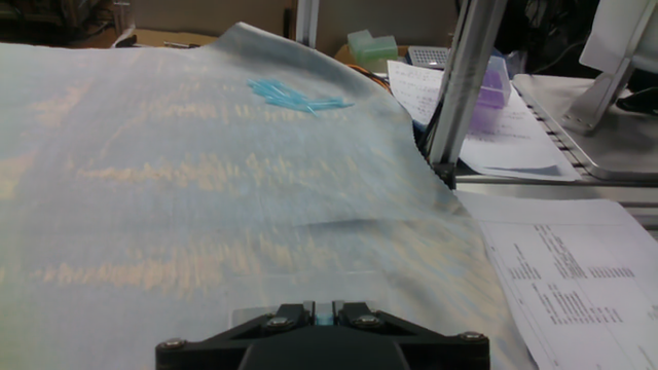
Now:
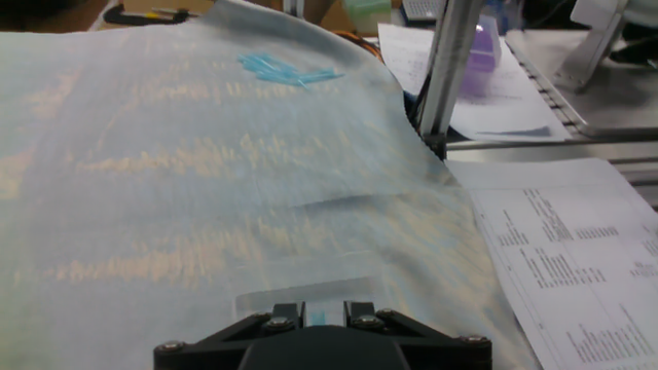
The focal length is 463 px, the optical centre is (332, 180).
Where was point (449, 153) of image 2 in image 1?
[458, 185]
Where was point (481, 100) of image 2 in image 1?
[490, 137]
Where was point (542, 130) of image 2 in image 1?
[551, 169]
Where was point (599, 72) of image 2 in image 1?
[607, 117]
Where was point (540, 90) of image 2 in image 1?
[548, 132]
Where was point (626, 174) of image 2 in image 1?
[639, 217]
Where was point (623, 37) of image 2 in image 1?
[629, 86]
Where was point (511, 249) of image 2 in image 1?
[523, 283]
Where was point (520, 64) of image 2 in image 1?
[528, 106]
